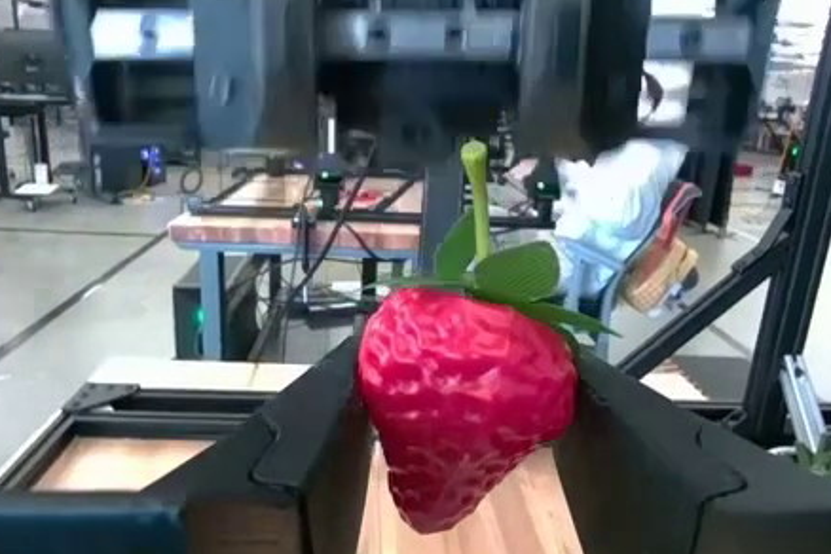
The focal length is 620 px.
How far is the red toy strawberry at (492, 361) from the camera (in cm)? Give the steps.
Real size ≈ 3.3 cm
Edges: (385, 302), (574, 407)
Size in pixels = √((574 − 385)² + (407 − 302)²) = 216 px
Distance = focal length × real size ÷ size in pixels = 620 × 3.3 ÷ 216 = 9.5 cm
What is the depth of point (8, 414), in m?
2.298
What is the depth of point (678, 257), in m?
2.215
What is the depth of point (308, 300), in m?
2.855
